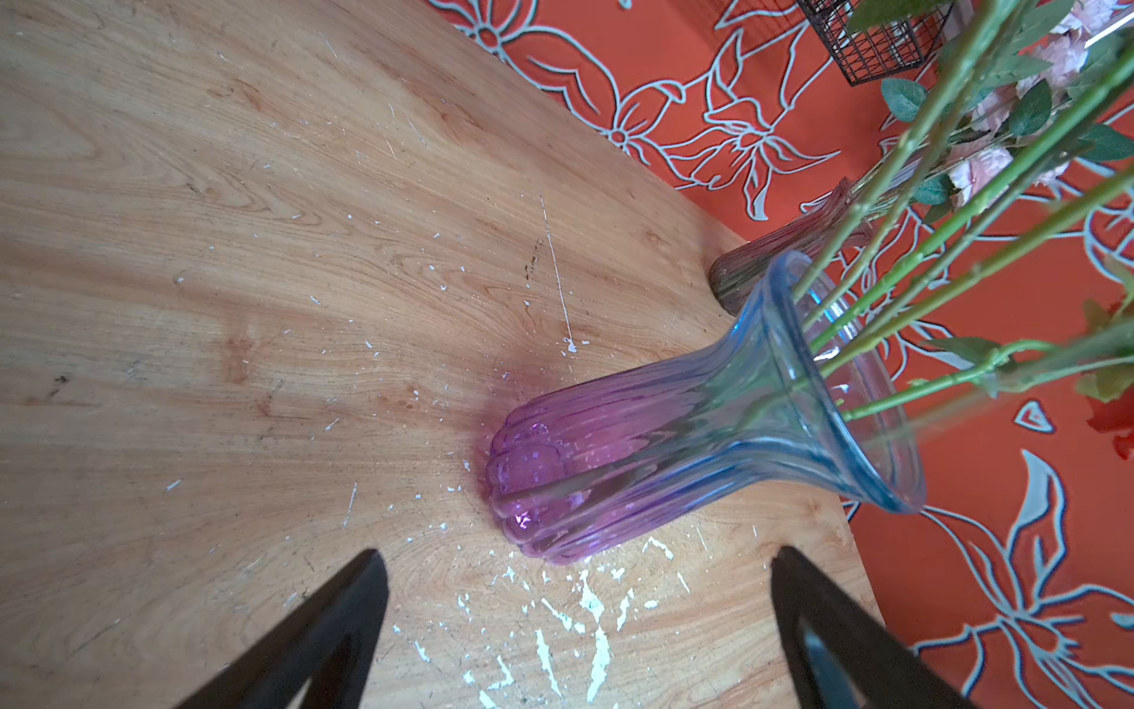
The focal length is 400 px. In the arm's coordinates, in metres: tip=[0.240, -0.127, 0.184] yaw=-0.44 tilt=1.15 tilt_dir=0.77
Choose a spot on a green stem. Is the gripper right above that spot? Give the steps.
Green stem: at (907, 141)
Where the gripper would land: (364, 594)
Error right in the image ≈ 0.044 m
Error up in the image ≈ 0.092 m
Image right, in the arm's axes = (cos(yaw), sin(yaw)) = (cos(-0.44), sin(-0.44)) = (0.905, -0.426)
Image up, in the arm's axes = (-sin(yaw), cos(yaw)) = (0.426, 0.905)
Move = error right × image right + error up × image up = 0.044 × (0.905, -0.426) + 0.092 × (0.426, 0.905) = (0.079, 0.065) m
New position = tip + move = (0.240, -0.127) + (0.079, 0.065) = (0.319, -0.062) m
Distance to move = √(0.079² + 0.065²) = 0.102 m
Lined up (within 0.02 m)? 0.102 ≥ 0.02, so no
